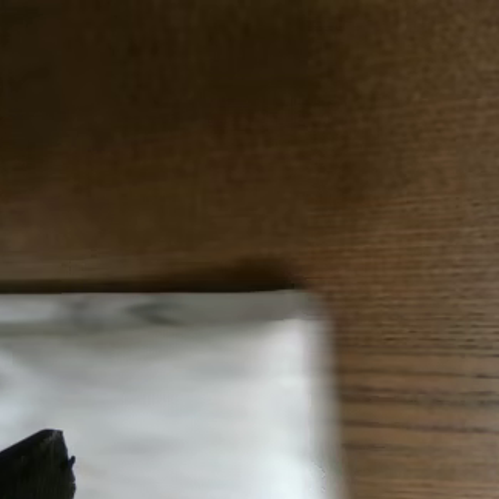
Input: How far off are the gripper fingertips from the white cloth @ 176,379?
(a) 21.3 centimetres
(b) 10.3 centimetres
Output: (b)
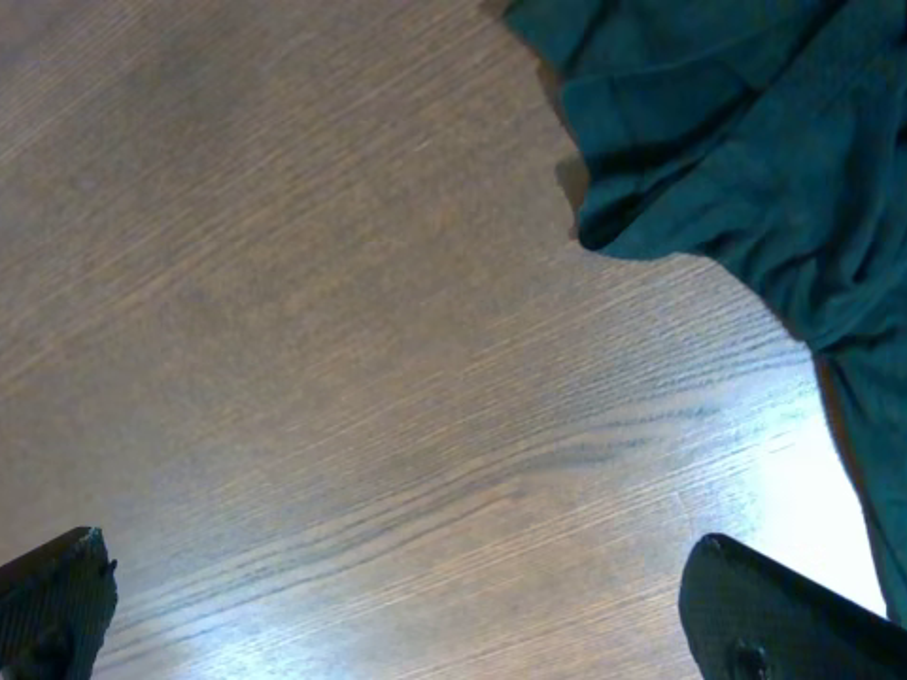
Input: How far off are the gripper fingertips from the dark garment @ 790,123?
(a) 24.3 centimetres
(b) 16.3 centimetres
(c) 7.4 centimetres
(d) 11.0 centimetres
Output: (a)
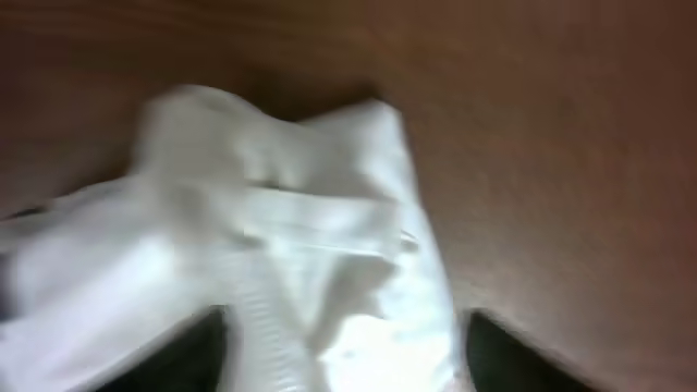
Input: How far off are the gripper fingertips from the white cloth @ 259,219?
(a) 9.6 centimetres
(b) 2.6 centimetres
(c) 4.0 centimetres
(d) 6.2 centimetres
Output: (d)
